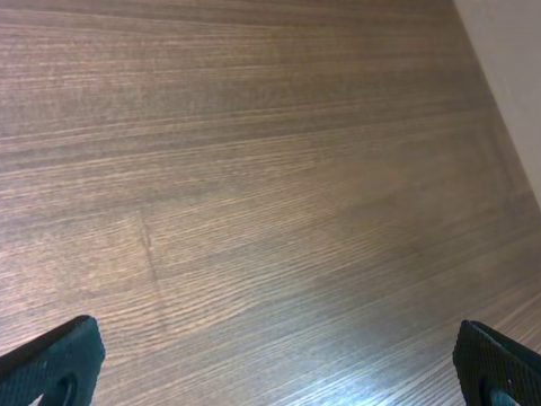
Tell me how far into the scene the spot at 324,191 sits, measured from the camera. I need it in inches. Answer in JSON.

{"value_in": 13.8}

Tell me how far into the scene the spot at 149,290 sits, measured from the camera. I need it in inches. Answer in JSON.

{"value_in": 10.7}

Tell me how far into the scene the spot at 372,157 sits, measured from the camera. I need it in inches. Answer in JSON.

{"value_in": 15.2}

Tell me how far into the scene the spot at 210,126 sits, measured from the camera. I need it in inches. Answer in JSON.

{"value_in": 12.6}

